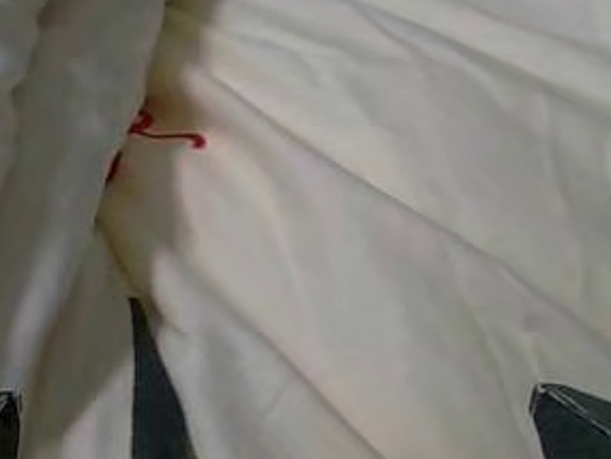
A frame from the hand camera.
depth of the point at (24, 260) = 19 centimetres.
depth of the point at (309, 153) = 24 centimetres.
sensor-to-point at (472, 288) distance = 21 centimetres.
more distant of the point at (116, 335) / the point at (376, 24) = The point at (376, 24).
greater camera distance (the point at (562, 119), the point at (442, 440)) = The point at (562, 119).
